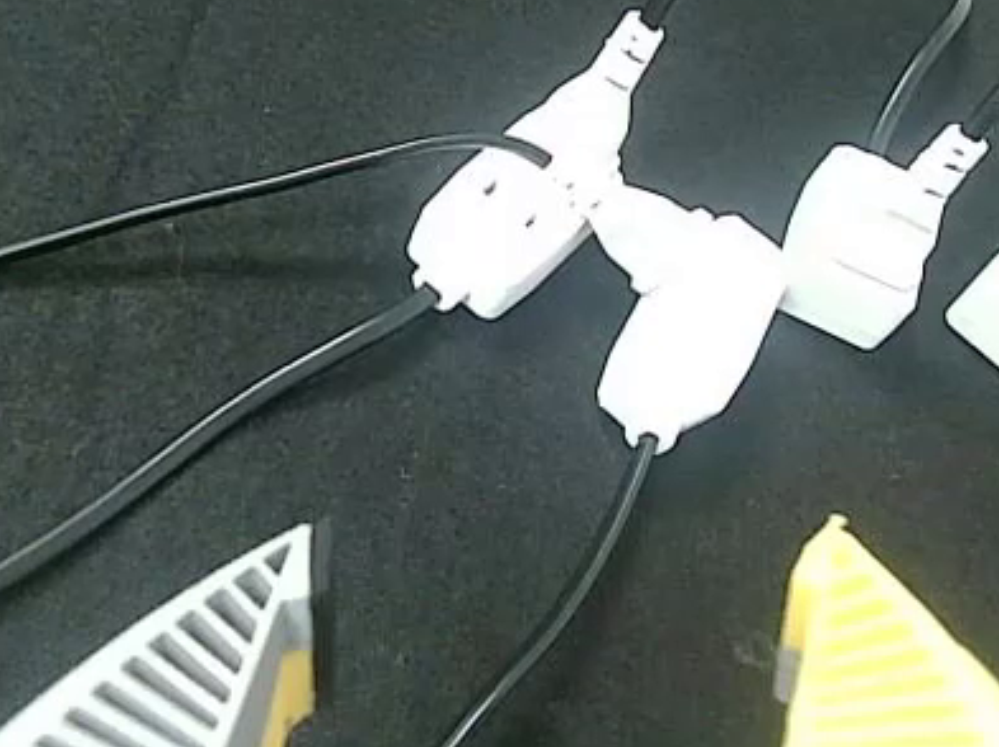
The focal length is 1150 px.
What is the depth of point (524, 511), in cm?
24.4
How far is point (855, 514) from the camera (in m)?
0.26
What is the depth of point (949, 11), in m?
0.35
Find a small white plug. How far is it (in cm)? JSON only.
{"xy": [705, 275], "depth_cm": 25.0}
